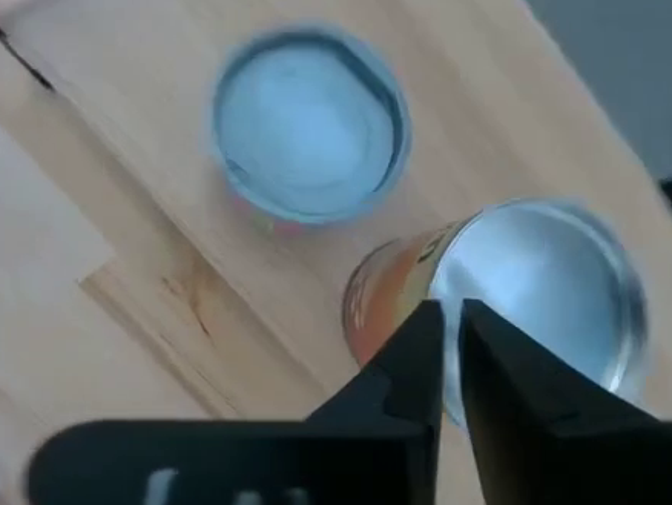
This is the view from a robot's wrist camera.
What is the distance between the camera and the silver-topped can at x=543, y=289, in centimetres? The silver-topped can at x=543, y=289 sits about 13.6 centimetres away.
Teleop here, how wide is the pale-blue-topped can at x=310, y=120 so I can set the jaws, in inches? My estimate is 2.4 inches.
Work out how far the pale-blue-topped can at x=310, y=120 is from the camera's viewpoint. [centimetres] That's 15.7 centimetres.
